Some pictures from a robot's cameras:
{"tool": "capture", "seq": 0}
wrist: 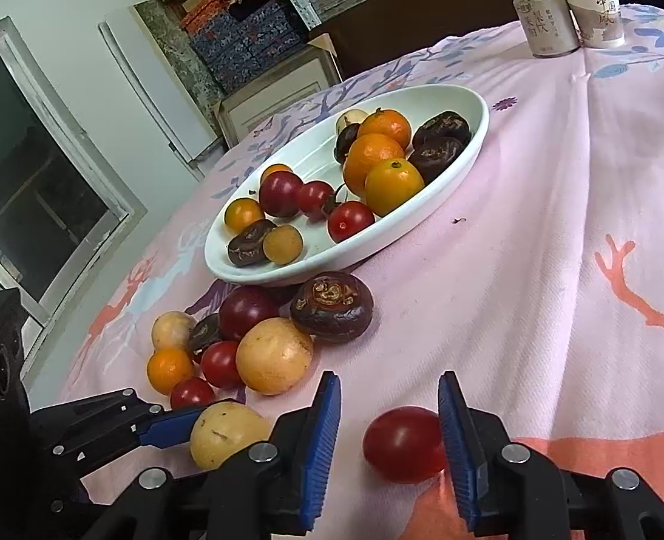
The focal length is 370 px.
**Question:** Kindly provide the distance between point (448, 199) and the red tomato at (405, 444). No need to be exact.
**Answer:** about 7 inches

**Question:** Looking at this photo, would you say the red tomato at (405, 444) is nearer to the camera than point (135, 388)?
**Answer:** yep

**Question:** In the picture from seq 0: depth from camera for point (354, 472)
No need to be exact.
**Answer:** about 5 inches

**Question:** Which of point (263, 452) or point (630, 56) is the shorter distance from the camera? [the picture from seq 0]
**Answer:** point (263, 452)

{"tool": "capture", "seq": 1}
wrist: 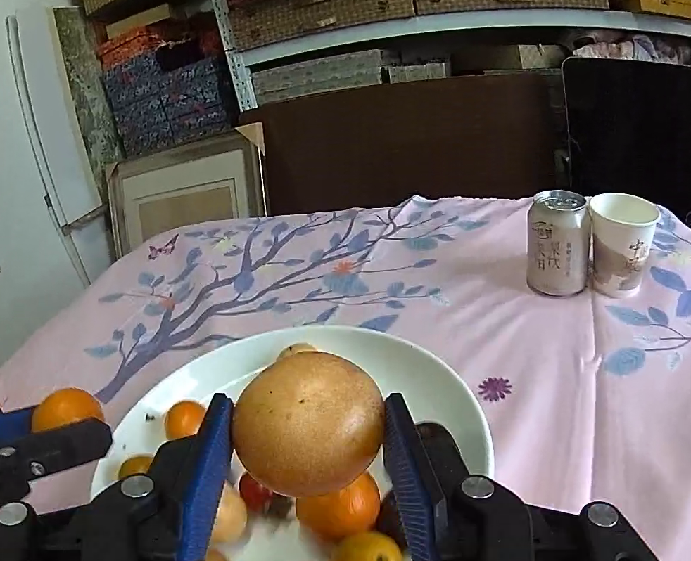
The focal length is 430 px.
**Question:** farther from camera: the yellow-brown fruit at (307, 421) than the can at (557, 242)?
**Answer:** nope

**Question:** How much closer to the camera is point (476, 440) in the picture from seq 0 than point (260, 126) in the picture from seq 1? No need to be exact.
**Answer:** 45 inches

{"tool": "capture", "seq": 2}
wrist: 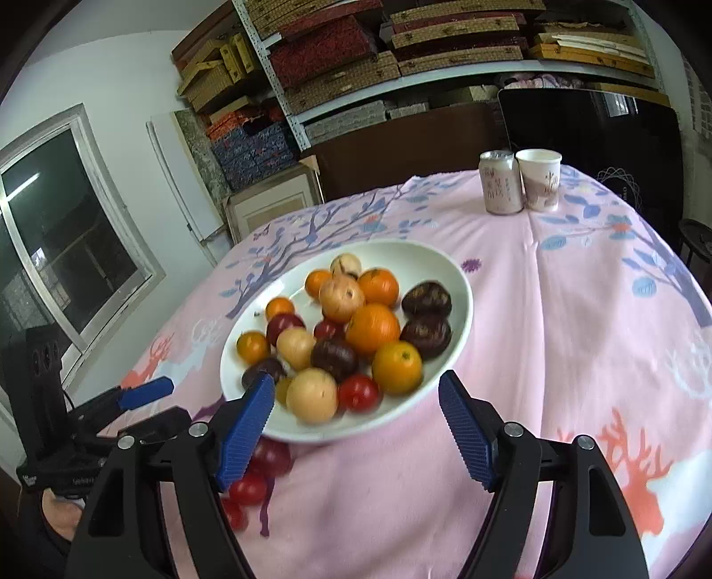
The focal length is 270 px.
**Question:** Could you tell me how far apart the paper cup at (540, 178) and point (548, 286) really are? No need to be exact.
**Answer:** about 7 inches

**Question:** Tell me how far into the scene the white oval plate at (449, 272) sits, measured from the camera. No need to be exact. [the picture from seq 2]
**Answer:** about 10 inches

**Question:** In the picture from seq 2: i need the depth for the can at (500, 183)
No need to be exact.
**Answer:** about 13 inches

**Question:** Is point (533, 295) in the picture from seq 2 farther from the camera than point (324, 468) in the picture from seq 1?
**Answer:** yep

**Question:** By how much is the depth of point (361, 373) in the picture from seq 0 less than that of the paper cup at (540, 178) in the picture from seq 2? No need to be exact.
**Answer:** 5 inches

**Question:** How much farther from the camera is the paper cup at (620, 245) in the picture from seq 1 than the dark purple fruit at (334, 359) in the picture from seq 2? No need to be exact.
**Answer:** 5 inches

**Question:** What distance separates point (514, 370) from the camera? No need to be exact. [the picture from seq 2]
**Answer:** about 7 inches

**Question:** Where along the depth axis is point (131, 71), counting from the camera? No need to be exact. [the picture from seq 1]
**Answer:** about 53 inches

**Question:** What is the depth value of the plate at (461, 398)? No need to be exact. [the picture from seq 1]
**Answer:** about 10 inches

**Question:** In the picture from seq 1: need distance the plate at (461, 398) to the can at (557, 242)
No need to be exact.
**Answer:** about 8 inches

